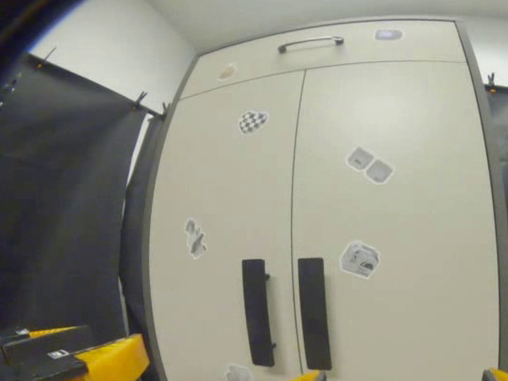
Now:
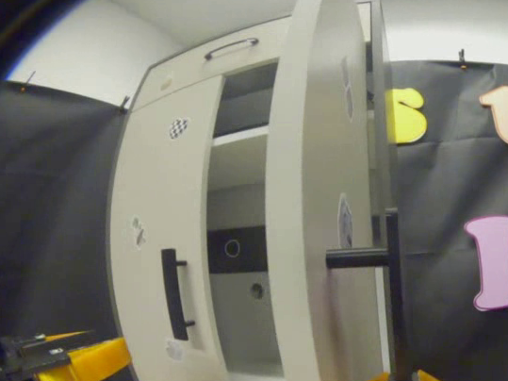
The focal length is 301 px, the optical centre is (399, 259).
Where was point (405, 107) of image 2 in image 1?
hidden
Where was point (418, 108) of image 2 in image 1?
hidden
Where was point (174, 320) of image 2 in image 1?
[255, 342]
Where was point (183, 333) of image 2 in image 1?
[267, 357]
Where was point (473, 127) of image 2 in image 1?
[505, 151]
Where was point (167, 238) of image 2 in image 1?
[239, 245]
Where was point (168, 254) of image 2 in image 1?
[252, 265]
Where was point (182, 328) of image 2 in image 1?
[266, 351]
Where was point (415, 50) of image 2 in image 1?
hidden
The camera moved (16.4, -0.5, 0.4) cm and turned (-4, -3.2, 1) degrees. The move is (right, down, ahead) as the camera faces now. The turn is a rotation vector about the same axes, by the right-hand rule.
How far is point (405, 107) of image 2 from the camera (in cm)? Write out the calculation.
Same point in image 1: hidden, so can't triangulate
Estimated depth ≈ 90.6 cm
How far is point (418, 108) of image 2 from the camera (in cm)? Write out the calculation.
Same point in image 1: hidden, so can't triangulate
Estimated depth ≈ 90.8 cm
